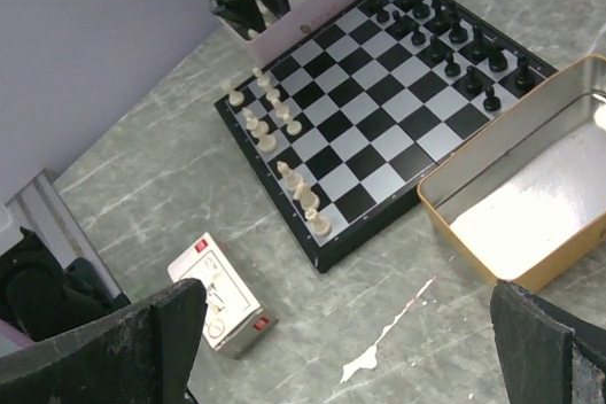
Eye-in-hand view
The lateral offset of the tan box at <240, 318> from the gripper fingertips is 100 millimeters left.
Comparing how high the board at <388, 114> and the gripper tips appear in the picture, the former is higher.
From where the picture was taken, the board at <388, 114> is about 492 millimeters away.
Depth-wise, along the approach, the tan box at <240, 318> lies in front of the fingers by 130 millimeters.
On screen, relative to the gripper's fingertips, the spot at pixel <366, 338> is lower.
